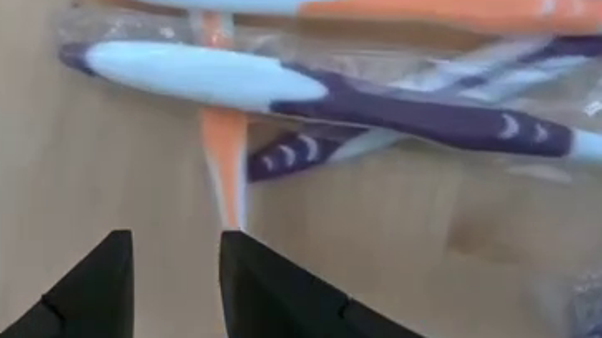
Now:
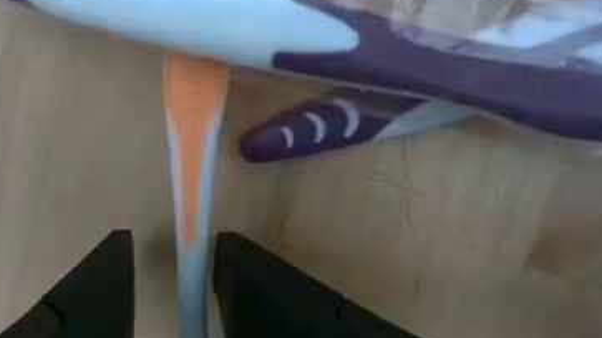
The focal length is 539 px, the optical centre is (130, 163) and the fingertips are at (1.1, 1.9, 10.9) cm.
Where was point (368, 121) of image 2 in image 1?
[324, 148]
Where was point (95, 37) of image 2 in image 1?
[138, 96]
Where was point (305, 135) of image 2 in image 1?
[281, 161]
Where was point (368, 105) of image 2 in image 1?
[323, 137]
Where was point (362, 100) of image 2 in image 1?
[319, 134]
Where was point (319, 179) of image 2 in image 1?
[293, 191]
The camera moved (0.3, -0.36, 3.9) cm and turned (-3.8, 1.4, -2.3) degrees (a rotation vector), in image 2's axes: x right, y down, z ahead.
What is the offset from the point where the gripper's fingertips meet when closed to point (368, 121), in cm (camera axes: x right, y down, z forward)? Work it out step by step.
Match in image 1: (324, 148)
Lens distortion: small
Without the rotation = (324, 148) rotated by (3.8, -1.4, 2.3) degrees = (311, 120)
Disparity in x = 311 - 368 = -57 px
Pixels from centre = 311 - 130 = 181 px
Depth = (focal length * move right - pixels from centre * move ahead) / disparity = (539 * 0.3 - 181 * 3.9) / (-57) = (161.7 - 705.9) / (-57) = -544.2 / (-57) = 9.5 cm
Right of the camera = (x - centre x) * depth / focal length = (368 - 130) * 9.5 / 539 = 4.2 cm
Down from the camera = (y - centre y) * depth / focal length = (121 - 163) * 9.5 / 539 = -0.7 cm
From the fingertips = (right, down, depth) - fingertips = (4.2, -0.7, 9.5) - (1.1, 1.9, 10.9) = (3.1, -2.6, -1.4) cm
Would the fingertips close on that exact spot? no
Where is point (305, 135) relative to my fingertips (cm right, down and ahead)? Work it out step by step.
Match in image 1: (281, 161)
Lens distortion: small
Without the rotation = (281, 161) rotated by (3.8, -1.4, 2.3) degrees = (268, 131)
Disparity in x = 268 - 305 = -37 px
Pixels from centre = 268 - 130 = 138 px
Depth = (focal length * move right - pixels from centre * move ahead) / disparity = (539 * 0.3 - 138 * 3.9) / (-37) = (161.7 - 538.2) / (-37) = -376.5 / (-37) = 10.2 cm
Right of the camera = (x - centre x) * depth / focal length = (305 - 130) * 10.2 / 539 = 3.3 cm
Down from the camera = (y - centre y) * depth / focal length = (135 - 163) * 10.2 / 539 = -0.5 cm
From the fingertips = (right, down, depth) - fingertips = (3.3, -0.5, 10.2) - (1.1, 1.9, 10.9) = (2.2, -2.4, -0.7) cm
Would the fingertips close on that exact spot? no
